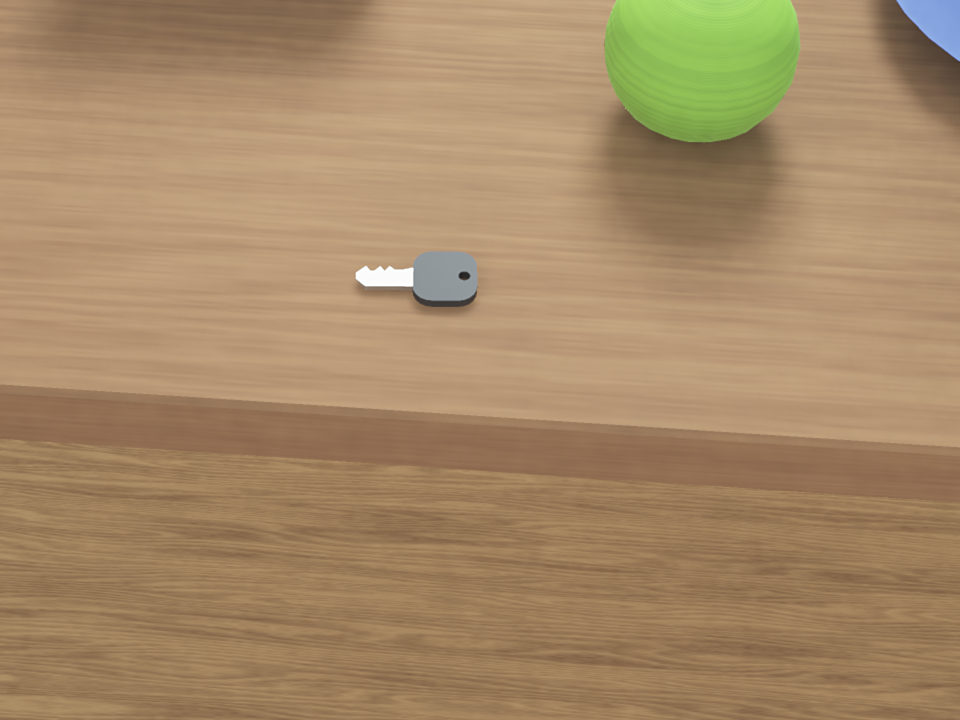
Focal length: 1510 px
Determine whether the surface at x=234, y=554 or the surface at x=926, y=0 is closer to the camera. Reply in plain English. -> The nearer one is the surface at x=926, y=0.
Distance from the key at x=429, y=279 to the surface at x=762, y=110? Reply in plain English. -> roughly 0.129 m
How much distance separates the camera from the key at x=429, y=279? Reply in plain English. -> Looks like 0.501 m.
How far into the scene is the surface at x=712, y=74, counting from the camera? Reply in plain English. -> Around 0.503 m.
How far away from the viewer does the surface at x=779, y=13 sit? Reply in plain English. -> It's about 0.509 m away.
